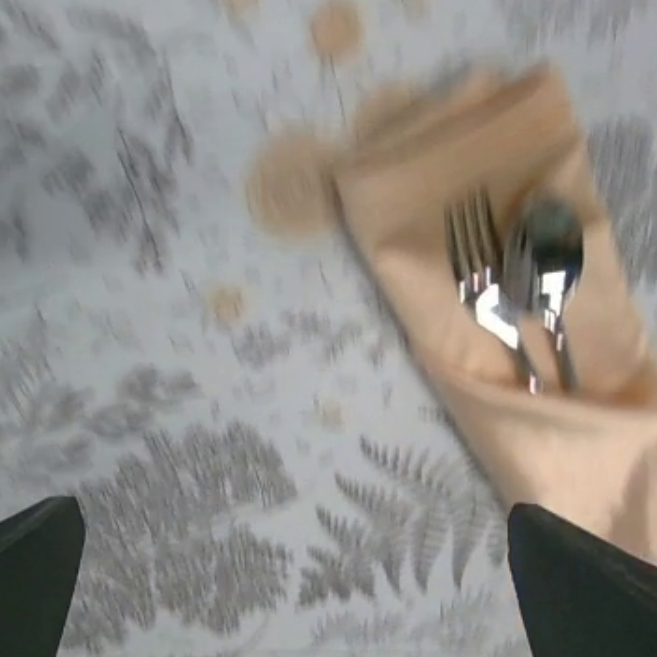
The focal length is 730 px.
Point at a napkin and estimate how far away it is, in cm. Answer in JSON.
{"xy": [605, 454], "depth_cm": 32.3}
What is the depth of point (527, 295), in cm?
29.3
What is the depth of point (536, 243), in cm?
27.9
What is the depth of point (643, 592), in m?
0.095
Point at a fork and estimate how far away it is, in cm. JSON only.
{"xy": [473, 243], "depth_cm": 28.1}
